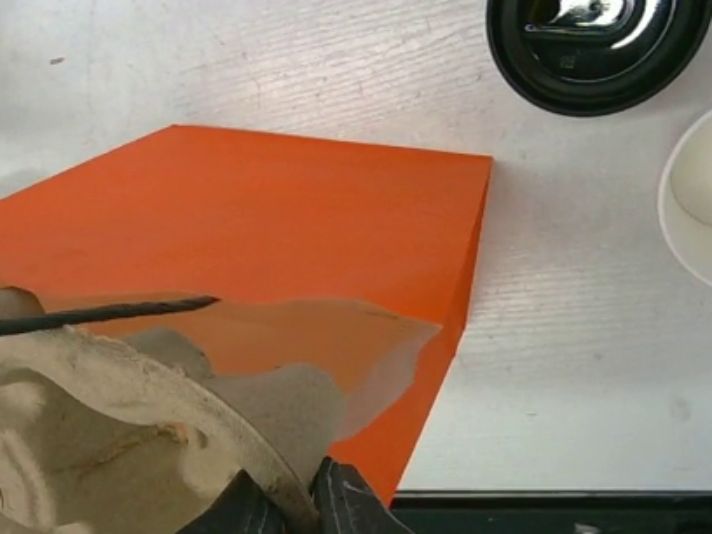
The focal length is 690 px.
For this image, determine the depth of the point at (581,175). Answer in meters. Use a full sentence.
The camera sees the point at (581,175) at a depth of 0.405 m.
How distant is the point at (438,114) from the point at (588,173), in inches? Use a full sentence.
The actual distance between the point at (588,173) and the point at (438,114) is close to 3.6 in.
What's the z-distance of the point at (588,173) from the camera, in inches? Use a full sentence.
The distance from the camera to the point at (588,173) is 15.9 in.
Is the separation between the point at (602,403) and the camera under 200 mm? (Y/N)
N.
